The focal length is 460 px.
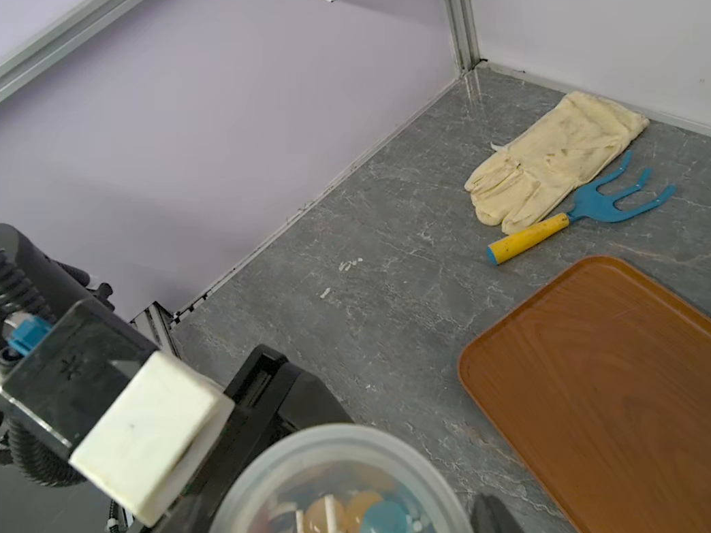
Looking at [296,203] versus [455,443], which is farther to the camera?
[296,203]

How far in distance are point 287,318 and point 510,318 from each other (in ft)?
0.999

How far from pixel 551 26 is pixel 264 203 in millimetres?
519

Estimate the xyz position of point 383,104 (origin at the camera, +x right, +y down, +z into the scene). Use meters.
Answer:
(0.049, -0.274, 0.836)

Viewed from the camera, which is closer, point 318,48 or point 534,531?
point 534,531

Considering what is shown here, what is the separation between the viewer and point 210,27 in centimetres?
62.4

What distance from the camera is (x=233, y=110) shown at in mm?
692

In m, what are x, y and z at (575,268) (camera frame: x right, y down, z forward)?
(0.252, 0.002, 0.543)

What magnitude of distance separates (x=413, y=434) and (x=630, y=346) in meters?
0.235

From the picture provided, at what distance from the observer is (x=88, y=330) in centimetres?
12.0

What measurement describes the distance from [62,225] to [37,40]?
0.229 meters

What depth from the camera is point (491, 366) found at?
0.511 m

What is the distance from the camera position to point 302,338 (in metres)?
0.631

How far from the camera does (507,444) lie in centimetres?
46.3

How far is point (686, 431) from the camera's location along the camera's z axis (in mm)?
417

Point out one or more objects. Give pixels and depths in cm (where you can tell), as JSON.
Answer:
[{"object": "tray", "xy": [700, 436], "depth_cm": 41.2}, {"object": "frosted cap", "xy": [339, 444]}]

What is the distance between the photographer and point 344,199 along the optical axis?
2.532 ft

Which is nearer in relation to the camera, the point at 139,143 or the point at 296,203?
the point at 139,143
